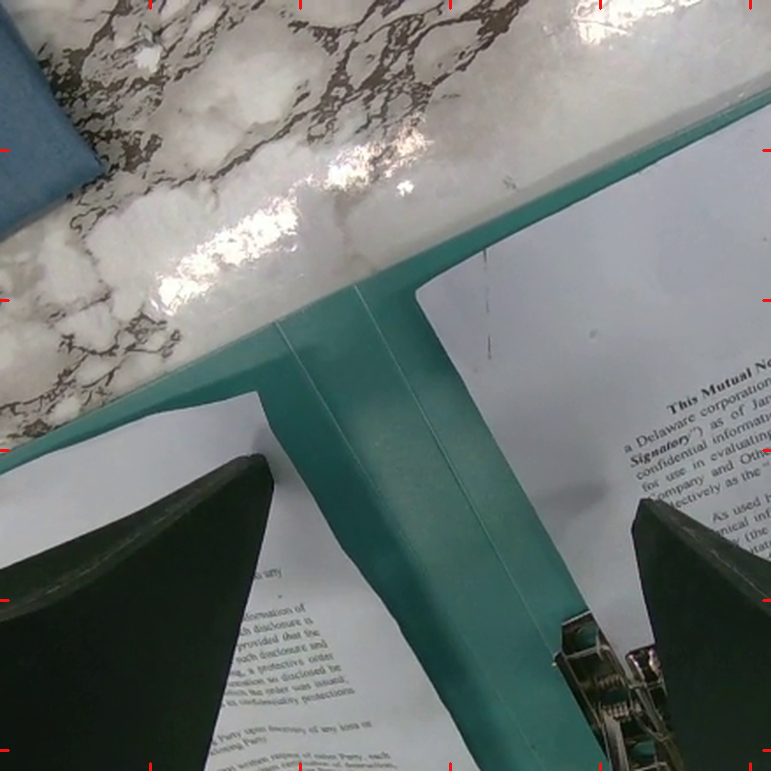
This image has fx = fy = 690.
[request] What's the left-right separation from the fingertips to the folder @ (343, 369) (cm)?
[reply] 2.3 cm left
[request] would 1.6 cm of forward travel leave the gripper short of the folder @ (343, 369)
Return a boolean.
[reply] True
